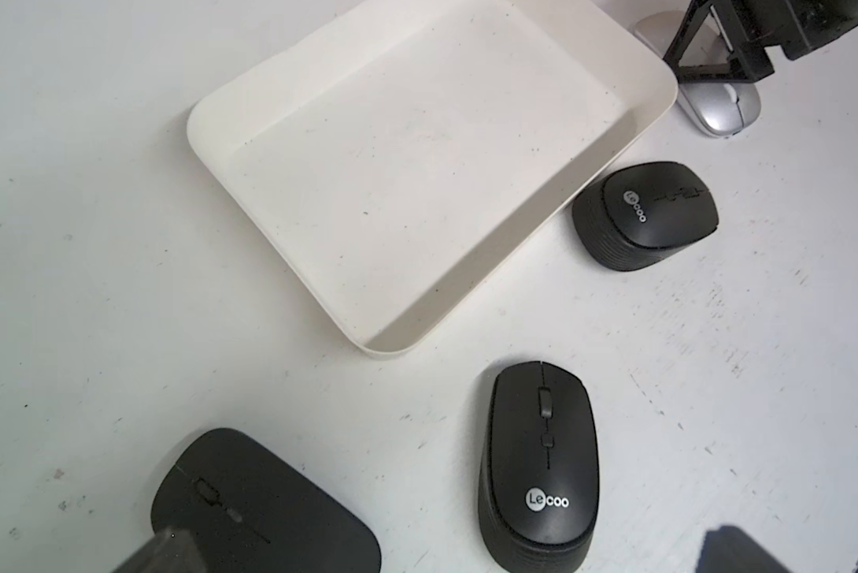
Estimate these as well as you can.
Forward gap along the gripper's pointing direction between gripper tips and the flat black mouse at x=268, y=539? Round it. 10 cm
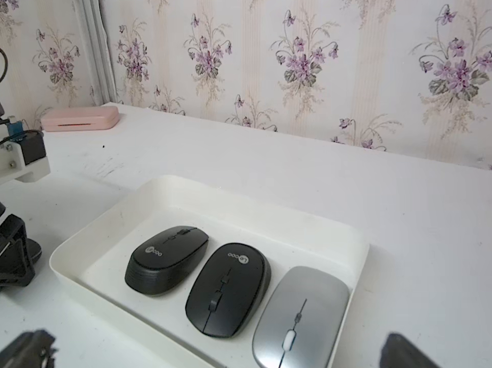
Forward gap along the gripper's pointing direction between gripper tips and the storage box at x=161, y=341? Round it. 11 cm
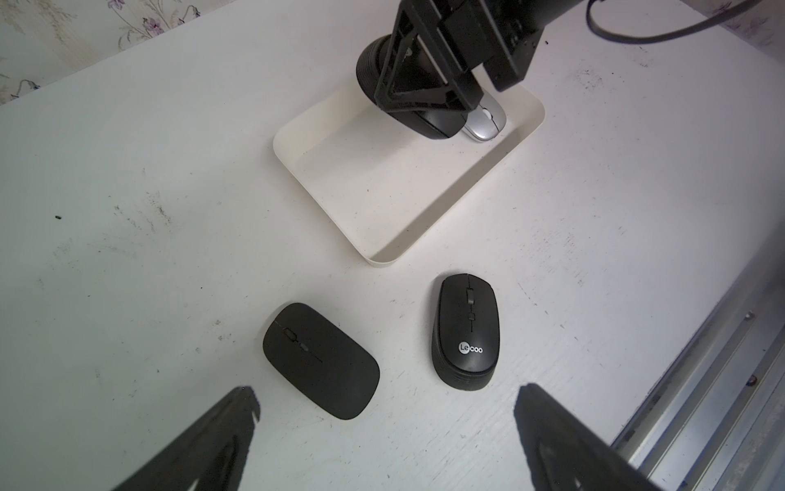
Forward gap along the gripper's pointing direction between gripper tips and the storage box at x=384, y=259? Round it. 19 cm
